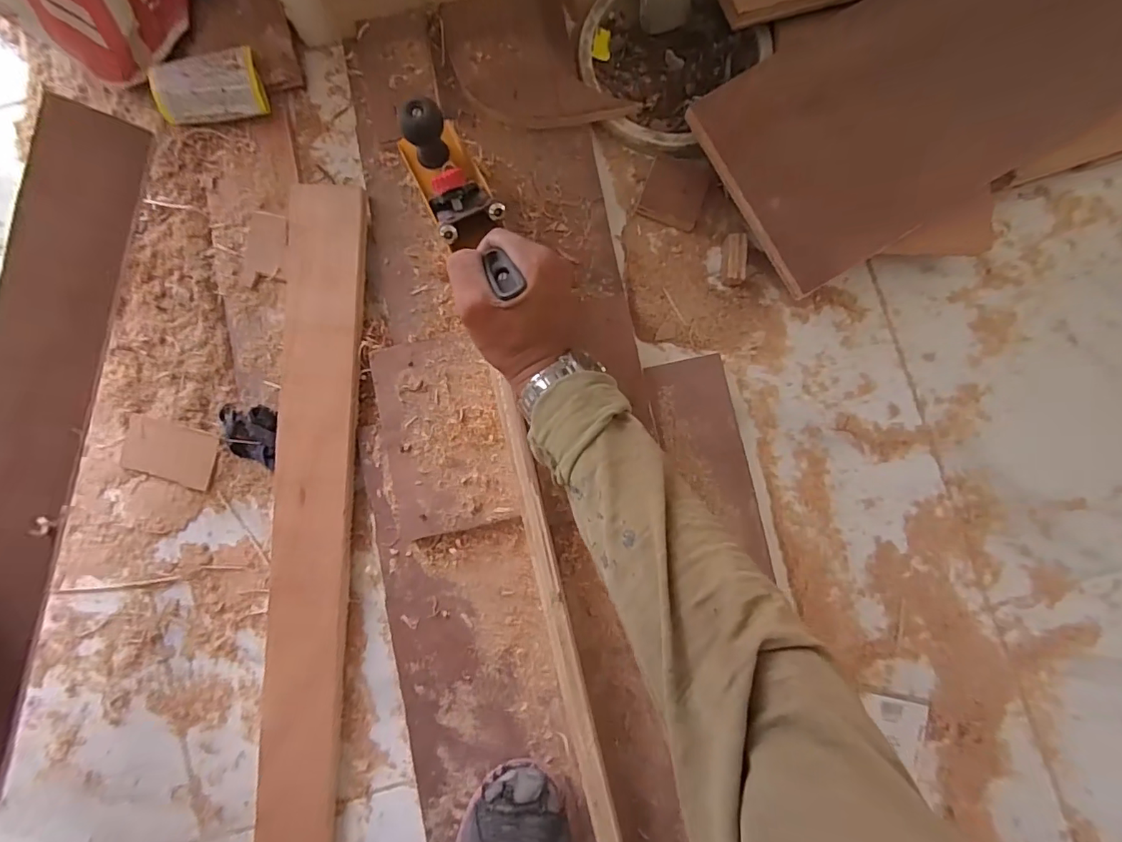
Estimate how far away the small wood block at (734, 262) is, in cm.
51.9
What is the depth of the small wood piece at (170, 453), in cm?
52.2
